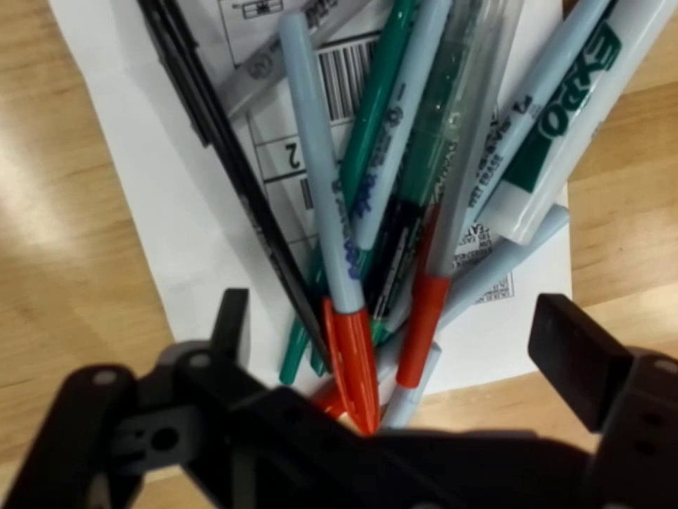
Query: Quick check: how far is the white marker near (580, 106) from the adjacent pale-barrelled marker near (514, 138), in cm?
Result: 2.1 cm
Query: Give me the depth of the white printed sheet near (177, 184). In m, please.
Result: 0.167 m
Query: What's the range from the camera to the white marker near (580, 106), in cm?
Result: 17.0 cm
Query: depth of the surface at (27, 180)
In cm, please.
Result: 15.8 cm
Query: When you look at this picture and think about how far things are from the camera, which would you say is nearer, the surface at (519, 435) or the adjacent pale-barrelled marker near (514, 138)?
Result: the surface at (519, 435)
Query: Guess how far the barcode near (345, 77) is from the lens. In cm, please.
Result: 16.6 cm
